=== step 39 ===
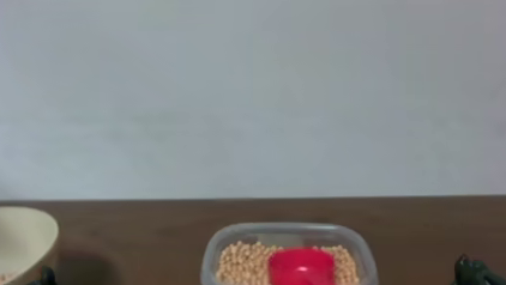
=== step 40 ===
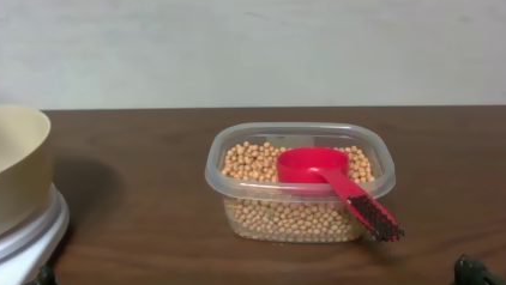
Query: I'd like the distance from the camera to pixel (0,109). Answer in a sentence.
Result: It's about 0.373 m away.
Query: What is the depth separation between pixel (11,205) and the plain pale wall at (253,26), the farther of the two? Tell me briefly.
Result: Looks like 0.280 m.
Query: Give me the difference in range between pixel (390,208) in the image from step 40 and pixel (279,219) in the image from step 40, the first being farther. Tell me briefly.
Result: 0.064 m.
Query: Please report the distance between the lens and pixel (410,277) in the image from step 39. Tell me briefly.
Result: Close to 0.443 m.
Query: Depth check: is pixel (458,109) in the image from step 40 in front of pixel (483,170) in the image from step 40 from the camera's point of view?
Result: no
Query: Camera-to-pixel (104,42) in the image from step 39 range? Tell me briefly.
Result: Looks like 0.578 m.
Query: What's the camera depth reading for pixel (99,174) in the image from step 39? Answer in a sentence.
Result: Its depth is about 0.637 m.
